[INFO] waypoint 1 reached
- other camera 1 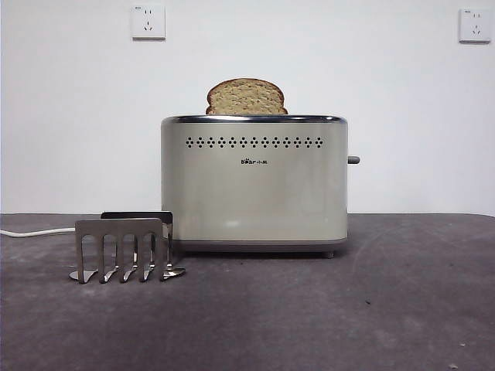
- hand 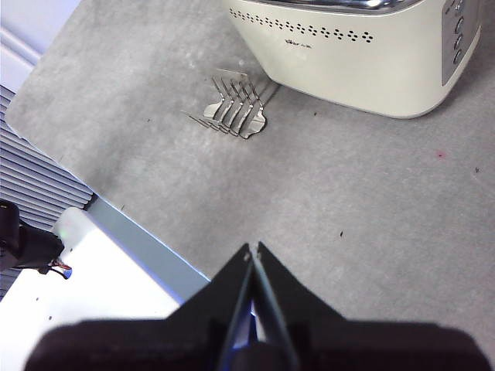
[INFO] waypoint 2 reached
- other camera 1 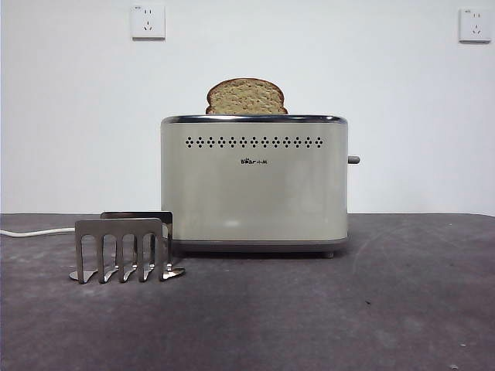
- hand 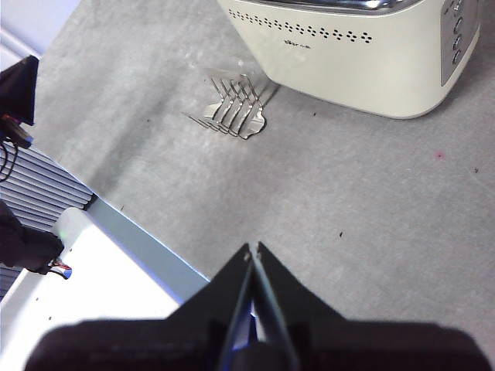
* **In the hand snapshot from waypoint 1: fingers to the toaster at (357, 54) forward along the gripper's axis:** 24 cm.
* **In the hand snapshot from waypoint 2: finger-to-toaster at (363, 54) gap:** 26 cm.
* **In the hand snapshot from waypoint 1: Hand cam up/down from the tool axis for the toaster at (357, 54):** Up.
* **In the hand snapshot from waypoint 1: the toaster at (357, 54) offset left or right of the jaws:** 9 cm to the right.
